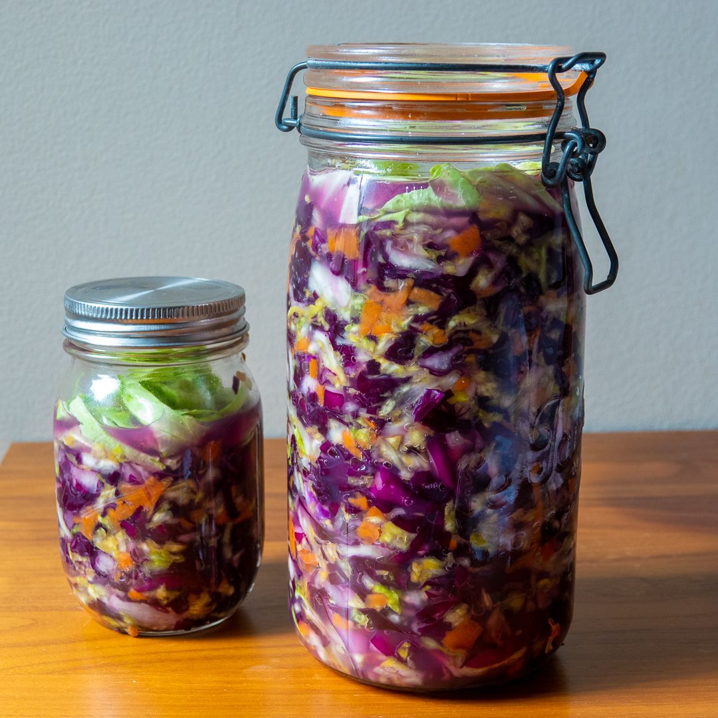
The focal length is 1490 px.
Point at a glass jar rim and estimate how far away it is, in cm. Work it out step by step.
Location: (440, 82)
Opposite edges: (308, 71), (584, 75)
Apparent span = sqrt((584 - 308)^2 + (75 - 71)^2) = 276 px
Real span: about 10.0 cm
Depth = focal length * real span / apparent span = 1490 * 10.0 / 276 = 54.0 cm
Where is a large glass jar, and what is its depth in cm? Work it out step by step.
Location: (431, 373)
Opposite edges: (427, 45), (436, 687)
Apparent span = sqrt((436 - 427)^2 + (687 - 45)^2) = 642 px
Real span: about 24.0 cm
Depth = focal length * real span / apparent span = 1490 * 24.0 / 642 = 55.7 cm
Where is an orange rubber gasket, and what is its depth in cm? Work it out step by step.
Location: (438, 114)
Opposite edges: (322, 111), (552, 111)
Apparent span = 552 - 322 = 230 px
Real span: about 8.4 cm
Depth = focal length * real span / apparent span = 1490 * 8.4 / 230 = 54.4 cm
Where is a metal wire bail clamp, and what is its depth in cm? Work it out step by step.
Location: (553, 173)
Opposite edges: (292, 70), (593, 167)
Apparent span = sqrt((593 - 292)^2 + (167 - 70)^2) = 316 px
Real span: about 11.6 cm
Depth = focal length * real span / apparent span = 1490 * 11.6 / 316 = 54.7 cm
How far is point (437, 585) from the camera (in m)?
0.567
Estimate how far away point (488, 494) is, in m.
0.563
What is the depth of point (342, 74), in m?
0.557
